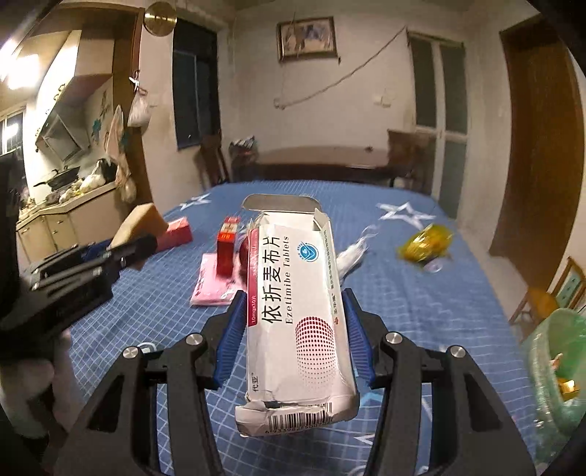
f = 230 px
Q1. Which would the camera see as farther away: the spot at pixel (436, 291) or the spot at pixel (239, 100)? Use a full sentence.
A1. Of the two, the spot at pixel (436, 291) and the spot at pixel (239, 100), the farther is the spot at pixel (239, 100).

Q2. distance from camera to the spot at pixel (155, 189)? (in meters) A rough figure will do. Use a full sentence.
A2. Along the camera's viewing axis, the spot at pixel (155, 189) is 1.4 m out.

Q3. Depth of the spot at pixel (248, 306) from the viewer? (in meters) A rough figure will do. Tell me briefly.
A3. The depth of the spot at pixel (248, 306) is 0.1 m.

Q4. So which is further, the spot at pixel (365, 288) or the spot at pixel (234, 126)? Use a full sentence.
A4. Of the spot at pixel (365, 288) and the spot at pixel (234, 126), the camera is farther from the spot at pixel (234, 126).

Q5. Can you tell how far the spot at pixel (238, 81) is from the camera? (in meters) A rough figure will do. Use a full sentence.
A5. The estimated depth of the spot at pixel (238, 81) from the camera is 2.0 m.

